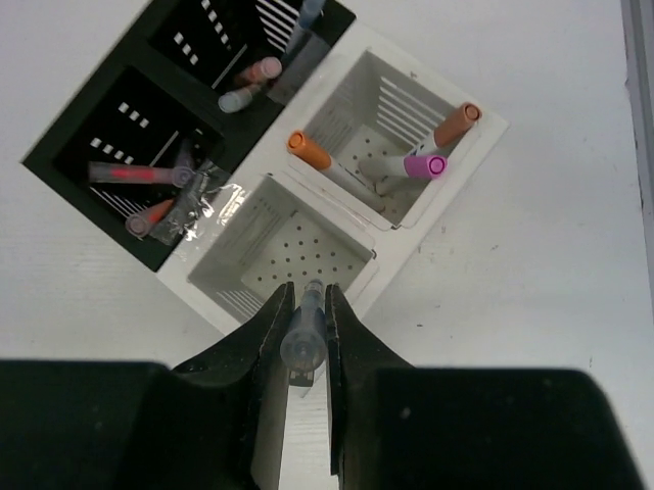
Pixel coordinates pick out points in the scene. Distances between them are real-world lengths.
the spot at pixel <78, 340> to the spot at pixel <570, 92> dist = 48.8 cm
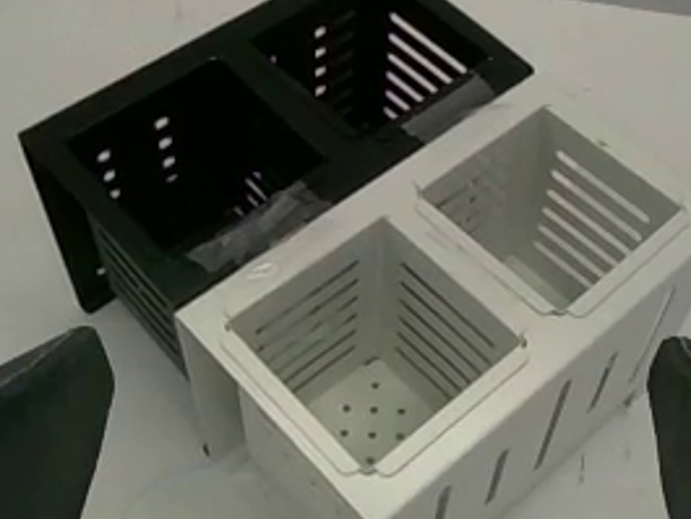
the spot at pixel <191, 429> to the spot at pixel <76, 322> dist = 8.4 cm
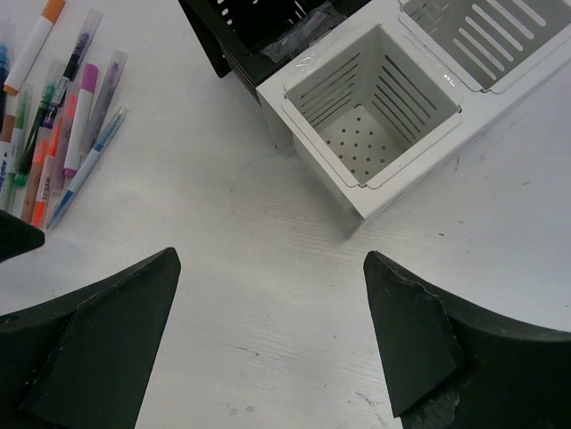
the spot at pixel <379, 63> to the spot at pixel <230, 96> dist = 16.8 cm
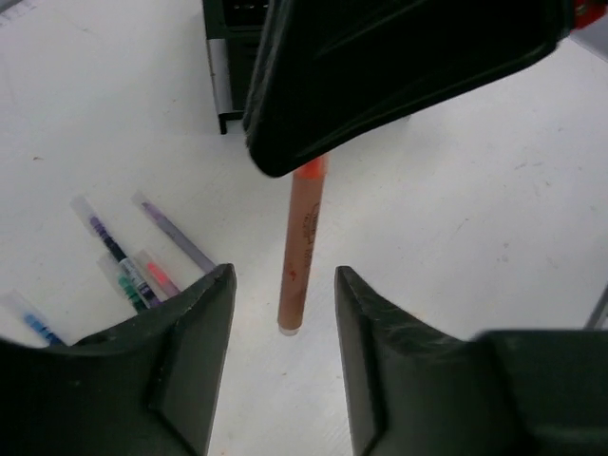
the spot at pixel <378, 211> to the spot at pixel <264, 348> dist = 18.0 cm
